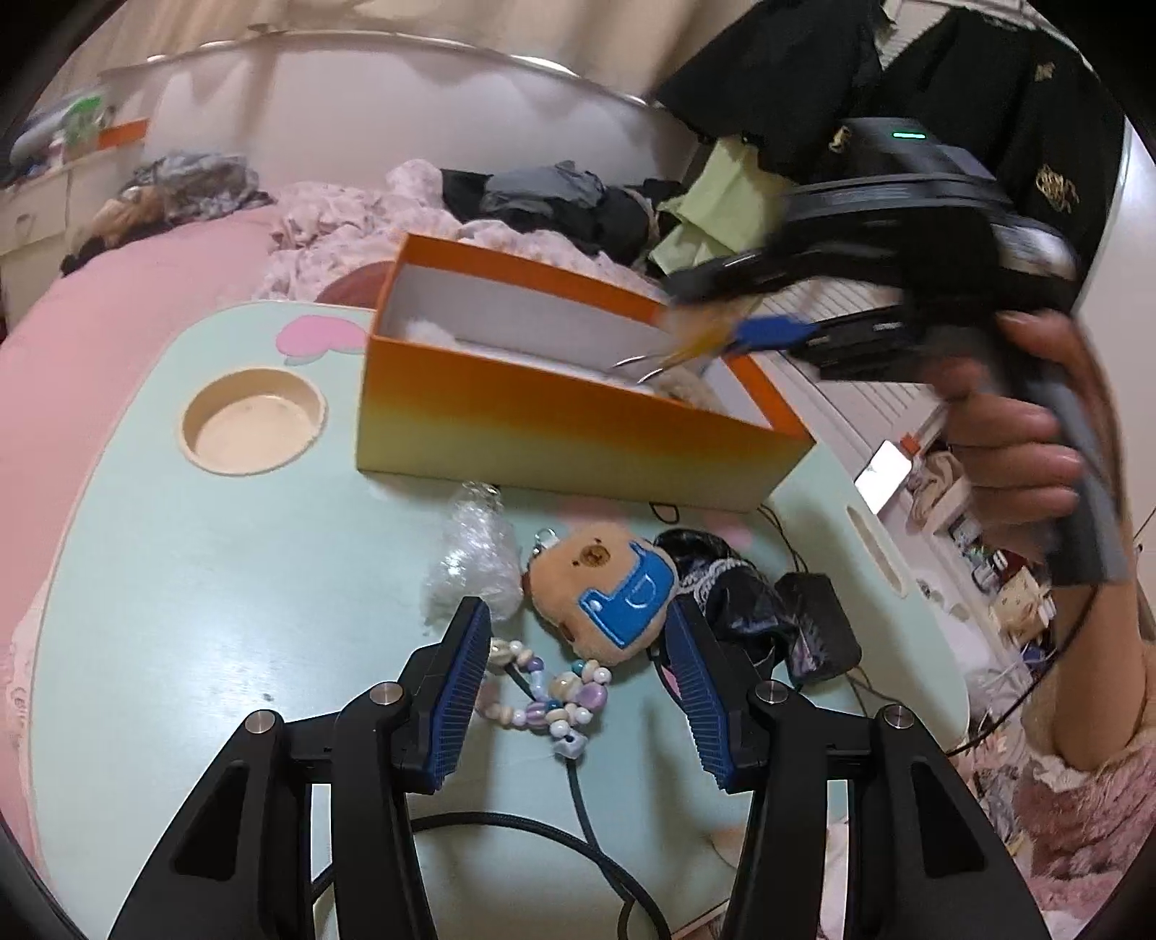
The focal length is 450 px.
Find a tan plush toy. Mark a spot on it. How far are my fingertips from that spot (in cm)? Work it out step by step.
Where the fingertips would meet: at (576, 607), depth ~ 13.1 cm
Tan plush toy: at (604, 586), depth ~ 15.5 cm
Ahead = object depth - fingertip depth = 15.5 - 13.1 = 2.4 cm
Right of the fingertips ~ 1.0 cm
Down from the fingertips ~ -0.2 cm
Distance = sqrt(ahead**2 + right**2 + down**2) = sqrt(2.4**2 + 1.0**2 + (-0.2)**2) = 2.6 cm
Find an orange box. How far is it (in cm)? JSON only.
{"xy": [519, 406], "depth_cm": 16.8}
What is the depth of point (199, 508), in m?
0.13
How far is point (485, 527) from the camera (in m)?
0.16
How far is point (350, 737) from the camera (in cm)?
6.1
